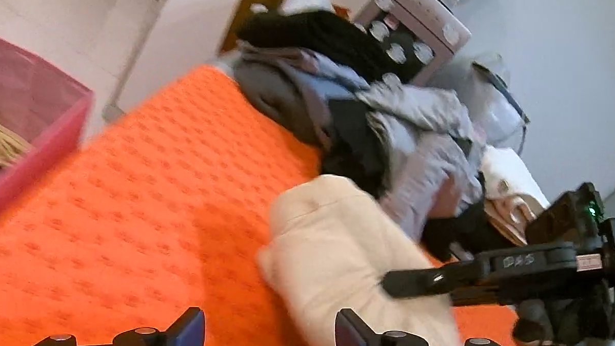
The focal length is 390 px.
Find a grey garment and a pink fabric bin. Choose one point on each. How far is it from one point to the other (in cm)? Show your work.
Grey garment: at (272, 94), depth ≈ 52.5 cm
Pink fabric bin: at (7, 89), depth ≈ 52.3 cm
Difference in the image plane ≈ 46.2 cm
Depth difference = 52.5 - 52.3 = 0.2 cm
Straight-line distance = sqrt(difference in the image plane^2 + depth difference^2) = sqrt(46.2^2 + 0.2^2) = 46.2 cm
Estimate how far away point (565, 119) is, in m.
1.044
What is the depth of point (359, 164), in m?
0.468
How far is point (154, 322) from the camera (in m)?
0.244
